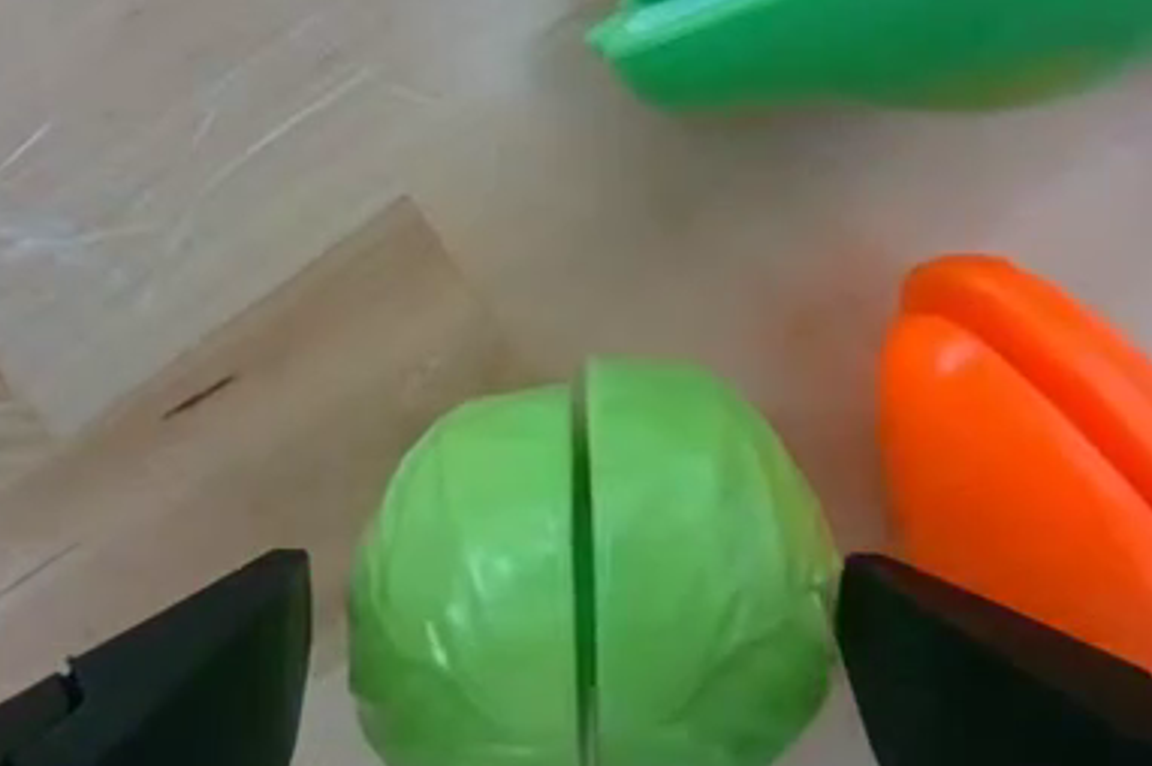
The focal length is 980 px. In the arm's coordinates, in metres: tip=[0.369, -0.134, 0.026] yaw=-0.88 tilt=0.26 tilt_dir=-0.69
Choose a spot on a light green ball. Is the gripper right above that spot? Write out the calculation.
Light green ball: at (592, 610)
Where the gripper would land: (581, 593)
Error right in the image ≈ -0.006 m
Error up in the image ≈ 0.009 m
Image right, in the arm's axes = (cos(yaw), sin(yaw)) = (cos(-0.88), sin(-0.88)) = (0.637, -0.771)
Image up, in the arm's axes = (-sin(yaw), cos(yaw)) = (0.771, 0.637)
Move = error right × image right + error up × image up = -0.006 × (0.637, -0.771) + 0.009 × (0.771, 0.637) = (0.003, 0.010) m
Goal = tip + move = (0.369, -0.134) + (0.003, 0.010) = (0.372, -0.124) m
Length of the move = √(0.003² + 0.010²) = 0.010 m
Lined up (within 0.02 m)? 0.010 < 0.02, so yes
